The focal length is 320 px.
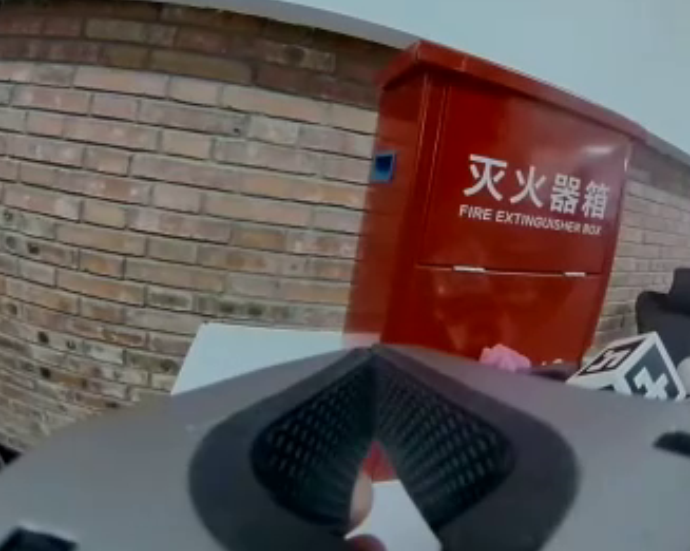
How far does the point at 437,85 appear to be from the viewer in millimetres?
259

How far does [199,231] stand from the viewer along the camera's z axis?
67.9cm

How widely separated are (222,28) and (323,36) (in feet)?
0.750

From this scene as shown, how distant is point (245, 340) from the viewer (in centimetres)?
71.4

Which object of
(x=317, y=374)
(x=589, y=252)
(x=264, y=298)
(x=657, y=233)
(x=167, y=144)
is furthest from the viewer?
(x=657, y=233)

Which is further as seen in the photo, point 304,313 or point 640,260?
point 640,260

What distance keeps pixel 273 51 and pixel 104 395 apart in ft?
3.217

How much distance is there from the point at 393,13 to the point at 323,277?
594 millimetres

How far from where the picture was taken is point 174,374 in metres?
0.785

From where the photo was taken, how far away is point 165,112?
1.898 ft

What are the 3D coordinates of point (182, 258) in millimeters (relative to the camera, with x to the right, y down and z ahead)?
(-366, -26, 692)

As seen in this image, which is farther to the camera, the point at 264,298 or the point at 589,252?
the point at 264,298

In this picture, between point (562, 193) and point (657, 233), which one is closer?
point (562, 193)

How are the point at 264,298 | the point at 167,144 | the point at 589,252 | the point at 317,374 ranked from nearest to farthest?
1. the point at 317,374
2. the point at 589,252
3. the point at 167,144
4. the point at 264,298

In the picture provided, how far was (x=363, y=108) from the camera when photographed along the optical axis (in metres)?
0.650

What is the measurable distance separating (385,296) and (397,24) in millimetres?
505

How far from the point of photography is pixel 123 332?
2.382 feet

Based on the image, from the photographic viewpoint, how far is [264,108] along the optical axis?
61.3cm

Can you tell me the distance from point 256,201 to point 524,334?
57.0cm

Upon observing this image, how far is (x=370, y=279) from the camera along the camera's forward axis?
40.0 cm

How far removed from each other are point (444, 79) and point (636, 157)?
1.166 meters

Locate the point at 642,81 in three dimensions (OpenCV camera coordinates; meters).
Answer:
(0.906, -0.525, 0.605)

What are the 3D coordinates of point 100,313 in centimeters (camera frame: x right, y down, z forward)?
(-59.0, 12.1, 70.1)
